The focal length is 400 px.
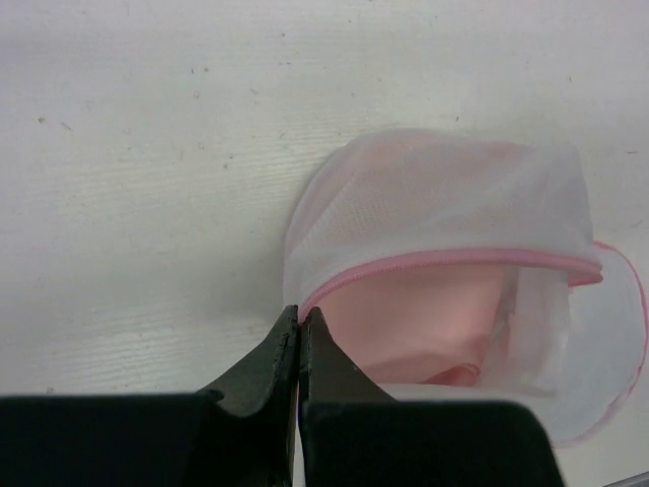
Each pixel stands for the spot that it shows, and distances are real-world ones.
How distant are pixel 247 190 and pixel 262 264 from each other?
4.7 cm

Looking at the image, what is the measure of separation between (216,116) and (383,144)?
0.107m

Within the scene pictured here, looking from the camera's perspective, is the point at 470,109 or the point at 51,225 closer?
the point at 51,225

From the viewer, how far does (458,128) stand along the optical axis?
0.910ft

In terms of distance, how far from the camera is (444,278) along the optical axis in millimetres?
248

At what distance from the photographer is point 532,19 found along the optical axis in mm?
286

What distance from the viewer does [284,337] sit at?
0.109 meters

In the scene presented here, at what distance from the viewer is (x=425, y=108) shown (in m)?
0.271

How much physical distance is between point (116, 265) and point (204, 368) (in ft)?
0.269

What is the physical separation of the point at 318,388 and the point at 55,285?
0.214 meters

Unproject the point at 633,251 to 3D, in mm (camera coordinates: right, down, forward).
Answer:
(248, 4, 321)

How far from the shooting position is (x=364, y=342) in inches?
9.48

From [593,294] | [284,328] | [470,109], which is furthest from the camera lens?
[593,294]

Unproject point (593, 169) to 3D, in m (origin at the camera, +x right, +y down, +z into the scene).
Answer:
(0.206, -0.060, 0.307)

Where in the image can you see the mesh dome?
(436, 188)

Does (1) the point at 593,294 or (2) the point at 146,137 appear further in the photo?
(1) the point at 593,294

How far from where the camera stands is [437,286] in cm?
24.9

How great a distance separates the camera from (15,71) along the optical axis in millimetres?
213
